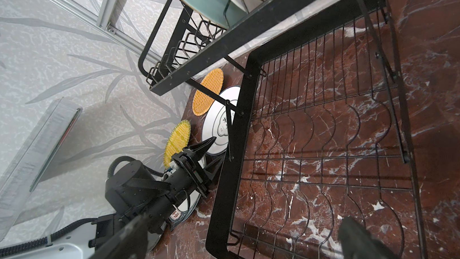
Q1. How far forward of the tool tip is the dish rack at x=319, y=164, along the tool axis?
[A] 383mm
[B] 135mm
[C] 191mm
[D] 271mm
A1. C

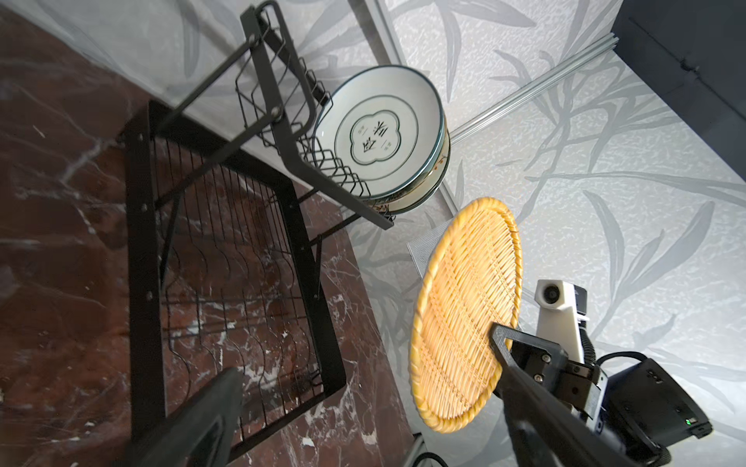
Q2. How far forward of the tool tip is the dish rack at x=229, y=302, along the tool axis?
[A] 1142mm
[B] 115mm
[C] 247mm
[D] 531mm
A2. C

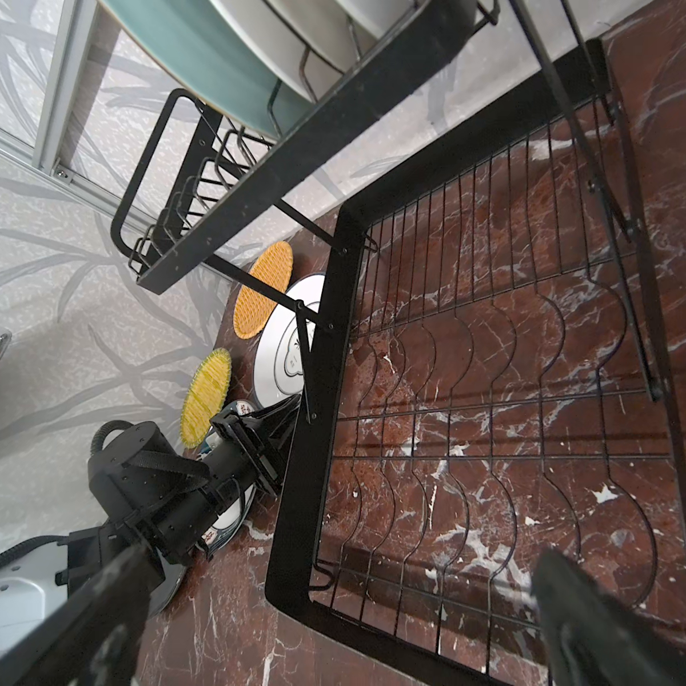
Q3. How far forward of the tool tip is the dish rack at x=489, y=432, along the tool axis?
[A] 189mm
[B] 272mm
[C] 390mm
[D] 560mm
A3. A

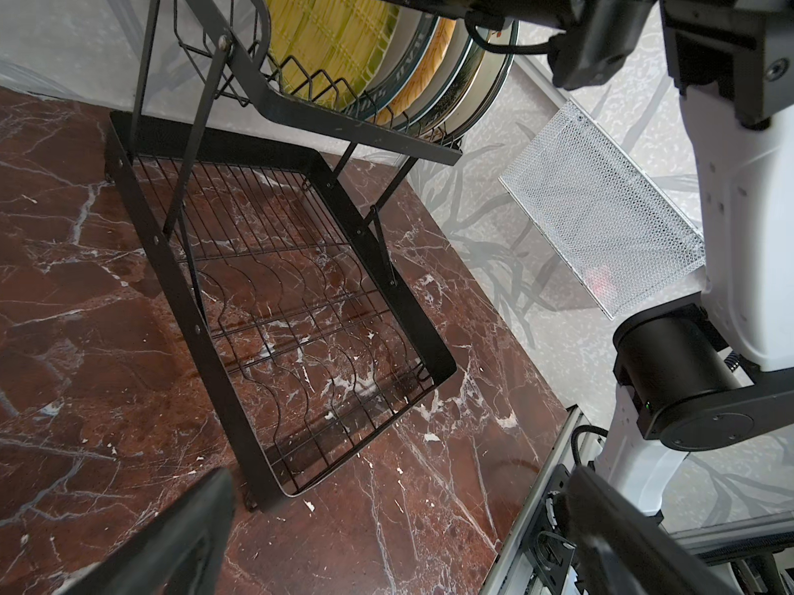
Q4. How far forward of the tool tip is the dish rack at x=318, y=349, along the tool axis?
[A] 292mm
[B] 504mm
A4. A

